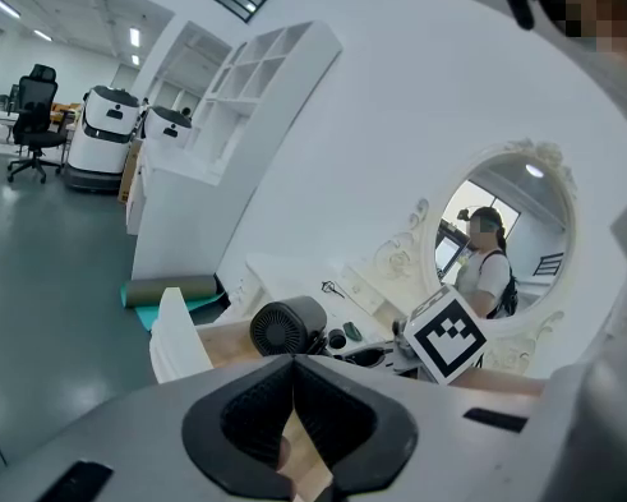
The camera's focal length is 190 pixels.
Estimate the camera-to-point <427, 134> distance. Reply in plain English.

Maybe 647 mm.

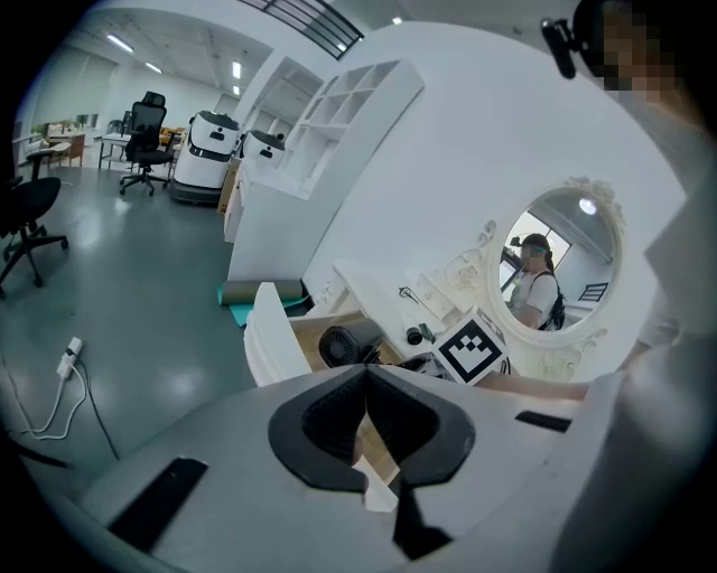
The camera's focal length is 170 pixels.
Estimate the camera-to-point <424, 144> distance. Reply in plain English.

Maybe 731 mm.

